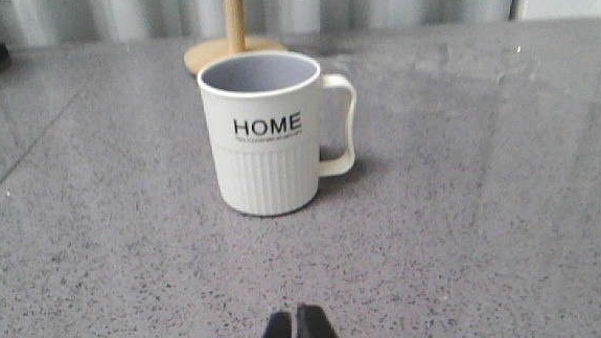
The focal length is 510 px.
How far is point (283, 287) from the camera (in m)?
0.313
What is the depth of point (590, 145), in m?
0.434
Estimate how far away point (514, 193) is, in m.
0.383
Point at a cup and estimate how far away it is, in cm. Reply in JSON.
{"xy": [260, 95], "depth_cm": 31.2}
